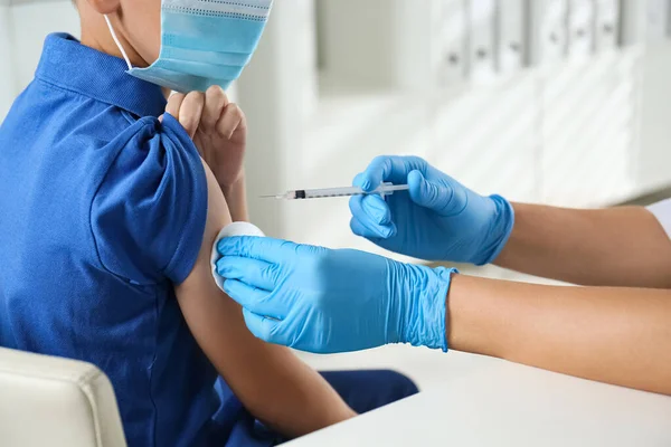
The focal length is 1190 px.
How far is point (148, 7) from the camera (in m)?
1.062
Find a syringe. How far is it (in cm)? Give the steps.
Location: (337, 192)
Opposite edges: (262, 197), (408, 188)
Span in the image = √((408 − 262)² + (197 − 188)²) = 146 px
Physical span ≈ 13.7 cm
Depth = focal length × physical span ÷ span in the image = 1190 × 13.7 ÷ 146 = 111.7 cm
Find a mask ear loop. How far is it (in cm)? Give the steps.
Location: (119, 43)
Opposite edges: (104, 15), (131, 69)
Span in the image = √((131 − 104)² + (69 − 15)²) = 60 px
Physical span ≈ 5.4 cm
Depth = focal length × physical span ÷ span in the image = 1190 × 5.4 ÷ 60 = 107.1 cm
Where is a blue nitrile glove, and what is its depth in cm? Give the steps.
Location: (333, 296)
Opposite edges: (219, 274), (443, 314)
Span in the image = √((443 − 219)² + (314 − 274)²) = 228 px
Physical span ≈ 19.2 cm
Depth = focal length × physical span ÷ span in the image = 1190 × 19.2 ÷ 228 = 100.2 cm
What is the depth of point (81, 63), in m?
1.025
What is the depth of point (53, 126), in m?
1.005
